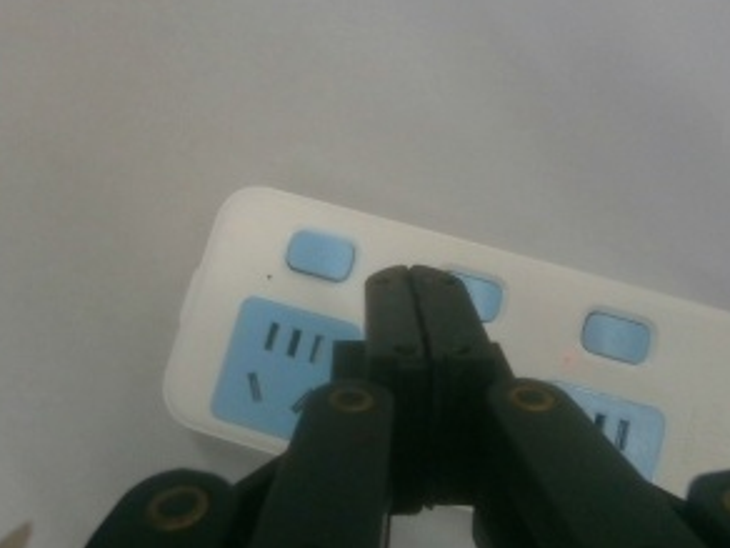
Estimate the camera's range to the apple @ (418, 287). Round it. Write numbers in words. No apple in this image
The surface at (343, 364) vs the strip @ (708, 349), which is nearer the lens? The surface at (343, 364)
